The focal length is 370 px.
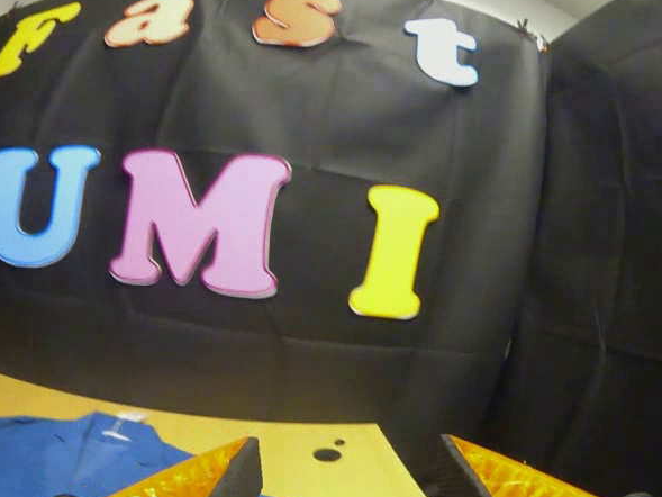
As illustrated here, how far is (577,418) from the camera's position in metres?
0.541

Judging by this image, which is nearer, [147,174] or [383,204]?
[147,174]

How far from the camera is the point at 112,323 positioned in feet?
2.131

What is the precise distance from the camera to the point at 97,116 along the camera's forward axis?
64.0 cm

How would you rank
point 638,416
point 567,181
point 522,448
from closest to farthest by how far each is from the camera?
1. point 638,416
2. point 522,448
3. point 567,181

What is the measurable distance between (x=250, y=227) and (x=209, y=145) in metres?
0.216

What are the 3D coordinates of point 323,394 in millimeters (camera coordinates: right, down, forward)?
(-20, 365, 740)

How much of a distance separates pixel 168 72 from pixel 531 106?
963 millimetres

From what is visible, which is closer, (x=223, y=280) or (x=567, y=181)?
(x=223, y=280)

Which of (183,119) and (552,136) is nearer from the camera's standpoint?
(183,119)

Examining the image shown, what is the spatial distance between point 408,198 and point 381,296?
9.91 inches

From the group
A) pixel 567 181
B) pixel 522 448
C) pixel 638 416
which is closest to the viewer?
pixel 638 416

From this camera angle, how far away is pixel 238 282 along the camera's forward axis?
2.290ft

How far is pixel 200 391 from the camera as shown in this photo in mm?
686

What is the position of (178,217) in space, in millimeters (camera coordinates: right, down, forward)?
(-303, -76, 672)

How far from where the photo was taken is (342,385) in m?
0.749

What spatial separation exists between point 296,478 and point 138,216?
2.064ft

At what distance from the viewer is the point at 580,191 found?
0.724 m

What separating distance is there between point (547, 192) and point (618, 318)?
0.438 meters

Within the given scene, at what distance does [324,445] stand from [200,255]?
493 mm

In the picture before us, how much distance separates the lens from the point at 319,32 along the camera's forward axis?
76.7 cm

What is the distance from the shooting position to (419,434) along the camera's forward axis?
789 mm

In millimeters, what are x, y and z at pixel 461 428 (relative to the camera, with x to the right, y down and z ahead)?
(354, 545, 813)
